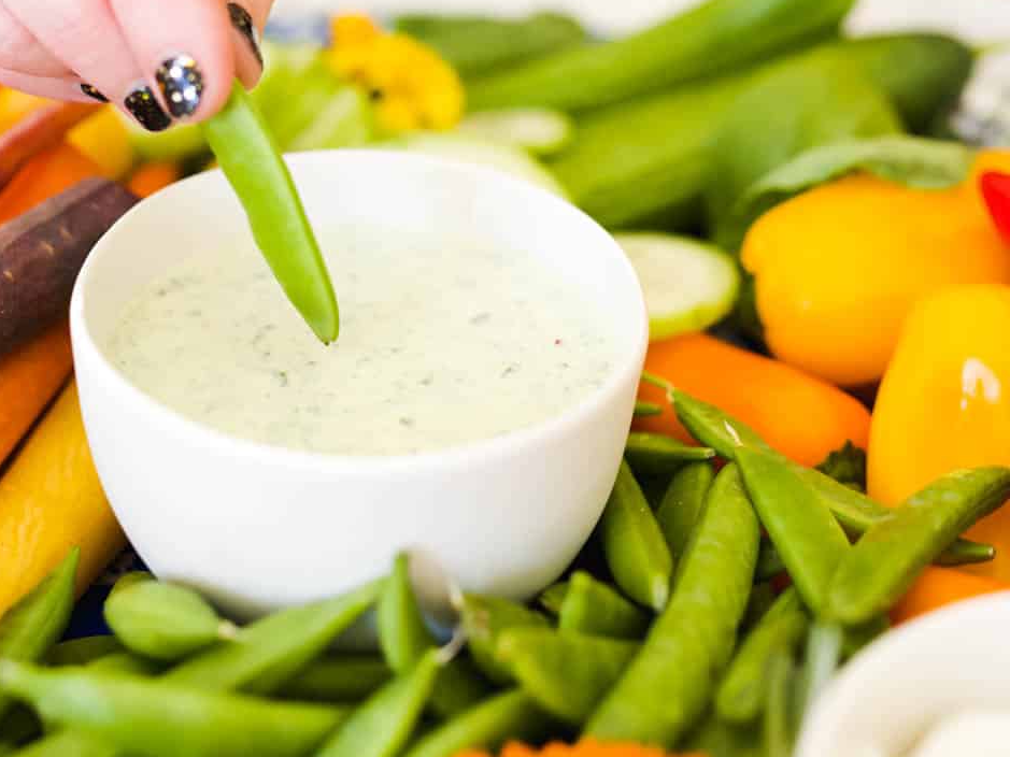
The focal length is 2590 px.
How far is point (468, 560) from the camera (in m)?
0.411
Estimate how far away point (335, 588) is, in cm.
41.1
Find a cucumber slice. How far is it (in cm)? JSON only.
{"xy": [682, 280], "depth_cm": 52.1}
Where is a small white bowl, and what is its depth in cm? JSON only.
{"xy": [355, 497], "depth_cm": 40.0}
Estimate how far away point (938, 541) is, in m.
0.425
